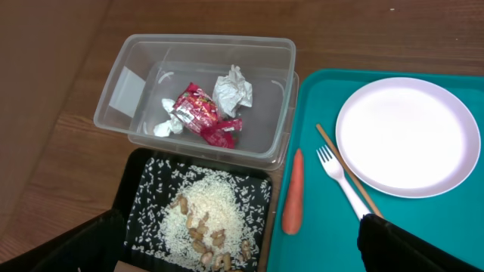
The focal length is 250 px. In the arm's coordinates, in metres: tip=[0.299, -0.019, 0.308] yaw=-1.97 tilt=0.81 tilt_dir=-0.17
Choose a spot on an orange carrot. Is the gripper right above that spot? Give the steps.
Orange carrot: pixel (293, 207)
Spot straight below the gripper: (286, 221)
Gap right in the picture ≈ 0.011 m
Gap up in the picture ≈ 0.020 m
Picture right, in the arm's axes = (cos(yaw), sin(yaw)) = (cos(-1.97), sin(-1.97)) = (-0.389, -0.921)
Picture up, in the arm's axes = (-sin(yaw), cos(yaw)) = (0.921, -0.389)
Move = gap right × picture right + gap up × picture up = 0.011 × (-0.389, -0.921) + 0.020 × (0.921, -0.389) = (0.014, -0.018) m
Goal = tip + move = (0.299, -0.019) + (0.014, -0.018) = (0.313, -0.037) m
Distance to move = √(0.014² + (-0.018)²) = 0.023 m
Lined up (within 0.02 m)? 0.023 ≥ 0.02, so no
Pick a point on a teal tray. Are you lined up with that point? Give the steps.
Teal tray: pixel (442, 218)
Spot straight below the gripper: (286, 221)
Gap right in the picture ≈ 0.211 m
Gap up in the picture ≈ 0.006 m
Picture right, in the arm's axes = (cos(yaw), sin(yaw)) = (cos(-1.97), sin(-1.97)) = (-0.389, -0.921)
Picture up, in the arm's axes = (-sin(yaw), cos(yaw)) = (0.921, -0.389)
Move = gap right × picture right + gap up × picture up = 0.211 × (-0.389, -0.921) + 0.006 × (0.921, -0.389) = (-0.077, -0.197) m
Goal = tip + move = (0.299, -0.019) + (-0.077, -0.197) = (0.222, -0.216) m
Distance to move = √((-0.077)² + (-0.197)²) = 0.212 m
Lined up (within 0.02 m)? 0.212 ≥ 0.02, so no
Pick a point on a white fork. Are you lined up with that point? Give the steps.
White fork: pixel (331, 165)
Spot straight below the gripper: (286, 221)
Gap right in the picture ≈ 0.073 m
Gap up in the picture ≈ 0.083 m
Picture right, in the arm's axes = (cos(yaw), sin(yaw)) = (cos(-1.97), sin(-1.97)) = (-0.389, -0.921)
Picture up, in the arm's axes = (-sin(yaw), cos(yaw)) = (0.921, -0.389)
Move = gap right × picture right + gap up × picture up = 0.073 × (-0.389, -0.921) + 0.083 × (0.921, -0.389) = (0.048, -0.100) m
Goal = tip + move = (0.299, -0.019) + (0.048, -0.100) = (0.347, -0.119) m
Distance to move = √(0.048² + (-0.100)²) = 0.111 m
Lined up (within 0.02 m)? 0.111 ≥ 0.02, so no
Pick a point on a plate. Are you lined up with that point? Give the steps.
Plate: pixel (409, 137)
Spot straight below the gripper: (286, 221)
Gap right in the picture ≈ 0.191 m
Gap up in the picture ≈ 0.124 m
Picture right, in the arm's axes = (cos(yaw), sin(yaw)) = (cos(-1.97), sin(-1.97)) = (-0.389, -0.921)
Picture up, in the arm's axes = (-sin(yaw), cos(yaw)) = (0.921, -0.389)
Move = gap right × picture right + gap up × picture up = 0.191 × (-0.389, -0.921) + 0.124 × (0.921, -0.389) = (0.040, -0.224) m
Goal = tip + move = (0.299, -0.019) + (0.040, -0.224) = (0.339, -0.243) m
Distance to move = √(0.040² + (-0.224)²) = 0.228 m
Lined up (within 0.02 m)? 0.228 ≥ 0.02, so no
